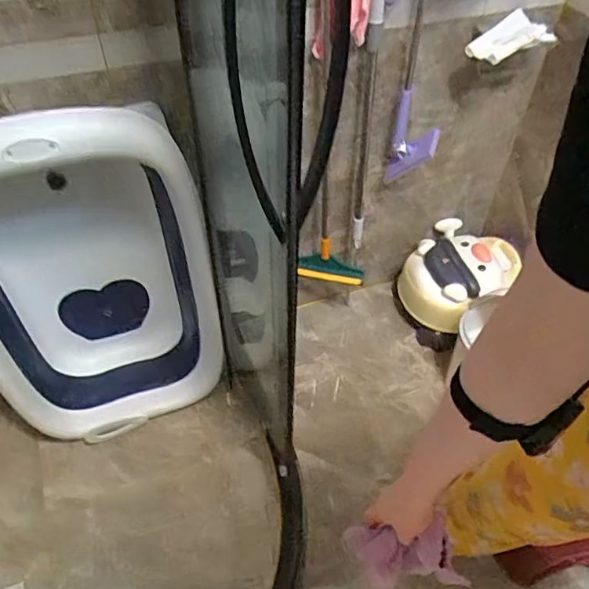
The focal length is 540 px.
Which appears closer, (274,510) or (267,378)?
(274,510)

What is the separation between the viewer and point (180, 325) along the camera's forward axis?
148.2cm

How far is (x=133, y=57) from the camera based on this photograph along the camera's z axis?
3.361 ft

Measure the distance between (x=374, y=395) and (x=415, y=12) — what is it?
0.90 meters

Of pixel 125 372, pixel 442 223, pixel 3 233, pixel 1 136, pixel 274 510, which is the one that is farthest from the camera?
pixel 442 223

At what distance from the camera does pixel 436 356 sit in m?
1.55

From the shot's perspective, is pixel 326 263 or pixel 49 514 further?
pixel 326 263

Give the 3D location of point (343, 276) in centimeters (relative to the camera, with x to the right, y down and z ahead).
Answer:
(13.3, -4.5, 145.9)

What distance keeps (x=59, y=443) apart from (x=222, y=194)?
754 mm

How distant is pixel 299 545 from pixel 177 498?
12.32 inches

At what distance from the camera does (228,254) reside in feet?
4.68

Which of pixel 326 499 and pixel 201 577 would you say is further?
pixel 326 499

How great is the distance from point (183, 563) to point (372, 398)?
0.63 m

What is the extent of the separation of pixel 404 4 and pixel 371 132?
10.73 inches

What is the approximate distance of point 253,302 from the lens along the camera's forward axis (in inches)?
61.31

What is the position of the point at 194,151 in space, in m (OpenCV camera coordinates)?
(-0.193, -0.272, 1.075)

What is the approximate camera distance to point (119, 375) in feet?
4.75

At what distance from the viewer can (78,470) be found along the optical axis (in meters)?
1.31

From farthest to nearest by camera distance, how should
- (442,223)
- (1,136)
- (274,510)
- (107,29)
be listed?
(442,223) > (274,510) > (107,29) > (1,136)

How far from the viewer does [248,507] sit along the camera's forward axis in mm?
1242

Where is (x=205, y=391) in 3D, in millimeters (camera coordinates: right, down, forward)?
(-242, 266, 1448)

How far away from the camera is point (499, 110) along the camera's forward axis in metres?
1.40

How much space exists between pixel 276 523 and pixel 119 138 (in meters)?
0.88
